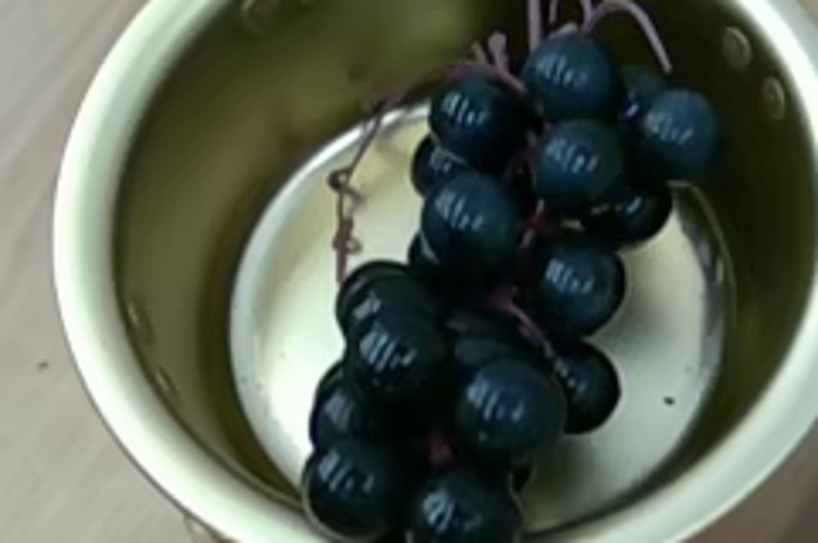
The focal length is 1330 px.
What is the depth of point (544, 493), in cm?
31.0
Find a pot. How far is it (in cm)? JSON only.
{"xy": [218, 117], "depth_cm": 30.9}
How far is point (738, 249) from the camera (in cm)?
31.3
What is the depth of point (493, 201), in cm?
27.4
